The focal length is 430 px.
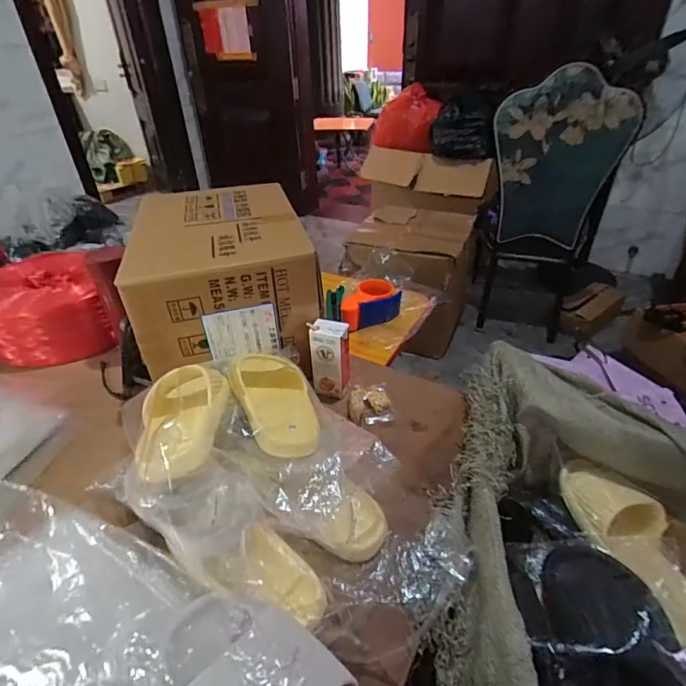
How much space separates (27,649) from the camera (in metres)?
0.330

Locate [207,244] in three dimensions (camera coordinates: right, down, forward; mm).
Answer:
(-207, -151, 657)

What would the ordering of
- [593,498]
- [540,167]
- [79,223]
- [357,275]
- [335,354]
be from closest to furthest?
[593,498] → [335,354] → [357,275] → [540,167] → [79,223]

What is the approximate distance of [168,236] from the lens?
0.684 metres

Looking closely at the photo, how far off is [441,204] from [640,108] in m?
0.825

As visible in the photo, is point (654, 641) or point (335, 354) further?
point (335, 354)

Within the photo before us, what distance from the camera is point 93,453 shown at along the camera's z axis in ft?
2.102

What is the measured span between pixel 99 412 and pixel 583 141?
1426 millimetres

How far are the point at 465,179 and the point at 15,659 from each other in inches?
74.55

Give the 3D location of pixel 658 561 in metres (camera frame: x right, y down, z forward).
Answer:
(0.350, 0.243, 0.477)

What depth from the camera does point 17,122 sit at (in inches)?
75.80

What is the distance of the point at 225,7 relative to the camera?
2.146 meters

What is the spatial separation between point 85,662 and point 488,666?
0.350 meters

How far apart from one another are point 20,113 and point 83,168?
32.6 cm

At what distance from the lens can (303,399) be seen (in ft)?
1.893

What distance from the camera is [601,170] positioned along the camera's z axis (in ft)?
4.121

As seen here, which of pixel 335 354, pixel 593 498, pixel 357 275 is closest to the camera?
pixel 593 498

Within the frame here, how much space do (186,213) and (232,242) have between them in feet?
0.554

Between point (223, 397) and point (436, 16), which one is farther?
point (436, 16)

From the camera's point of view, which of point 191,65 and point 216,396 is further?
point 191,65

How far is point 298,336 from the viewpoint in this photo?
2.268 ft

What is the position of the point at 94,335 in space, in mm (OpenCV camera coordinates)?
(-480, -14, 830)

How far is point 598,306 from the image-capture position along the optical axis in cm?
164.9
